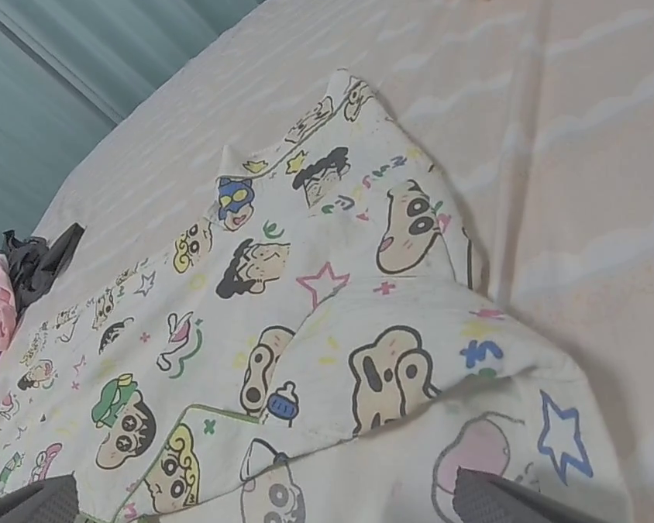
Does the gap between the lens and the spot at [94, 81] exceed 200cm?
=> no
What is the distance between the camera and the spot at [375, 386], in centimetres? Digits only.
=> 13.7
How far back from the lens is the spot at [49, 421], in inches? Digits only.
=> 11.2
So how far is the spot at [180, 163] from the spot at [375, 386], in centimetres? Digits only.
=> 47.2
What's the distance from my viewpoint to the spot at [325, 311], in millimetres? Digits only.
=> 176
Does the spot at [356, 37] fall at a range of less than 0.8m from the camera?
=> yes
